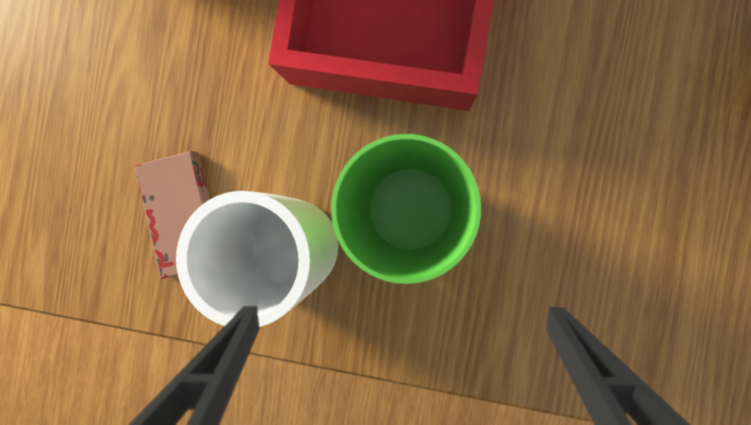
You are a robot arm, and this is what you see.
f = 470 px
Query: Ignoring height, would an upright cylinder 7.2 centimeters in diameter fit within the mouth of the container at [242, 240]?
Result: no
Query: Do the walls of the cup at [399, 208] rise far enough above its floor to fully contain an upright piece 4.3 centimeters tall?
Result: yes
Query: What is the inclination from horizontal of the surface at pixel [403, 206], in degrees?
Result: roughly 0°
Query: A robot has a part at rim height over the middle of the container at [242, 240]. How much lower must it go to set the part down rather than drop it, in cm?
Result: roughly 6.3 centimeters
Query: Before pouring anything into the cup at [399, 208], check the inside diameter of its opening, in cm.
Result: roughly 4.7 centimeters
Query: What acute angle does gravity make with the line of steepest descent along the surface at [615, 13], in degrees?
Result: roughly 90°
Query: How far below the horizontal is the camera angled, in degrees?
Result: roughly 84°
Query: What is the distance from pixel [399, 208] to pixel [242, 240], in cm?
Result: roughly 7.5 centimeters
